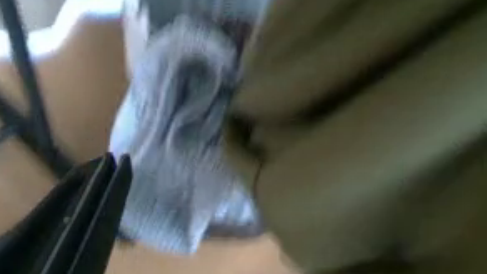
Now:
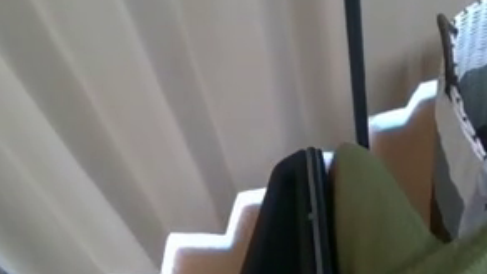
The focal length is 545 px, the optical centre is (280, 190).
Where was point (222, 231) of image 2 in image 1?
out of view
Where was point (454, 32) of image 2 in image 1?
out of view
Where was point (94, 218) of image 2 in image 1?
out of view
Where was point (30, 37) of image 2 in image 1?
out of view
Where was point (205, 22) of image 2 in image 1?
out of view
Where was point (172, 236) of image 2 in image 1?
out of view
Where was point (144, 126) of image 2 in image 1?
out of view
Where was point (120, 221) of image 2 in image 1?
out of view
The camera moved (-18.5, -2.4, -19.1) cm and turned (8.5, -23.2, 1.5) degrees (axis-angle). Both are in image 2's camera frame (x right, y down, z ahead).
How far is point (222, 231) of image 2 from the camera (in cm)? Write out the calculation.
In image 1: out of view, so can't triangulate
Depth by eye ≈ 120.5 cm
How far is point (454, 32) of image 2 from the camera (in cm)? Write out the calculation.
In image 1: out of view, so can't triangulate
Depth by eye ≈ 85.1 cm
